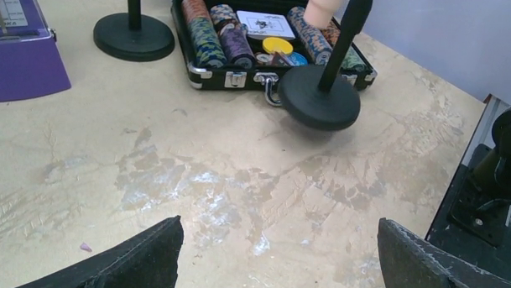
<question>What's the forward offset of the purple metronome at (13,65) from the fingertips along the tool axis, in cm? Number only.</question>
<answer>25.0</answer>
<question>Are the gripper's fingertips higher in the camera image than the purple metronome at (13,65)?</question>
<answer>no</answer>
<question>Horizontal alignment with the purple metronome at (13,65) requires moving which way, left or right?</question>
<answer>left</answer>
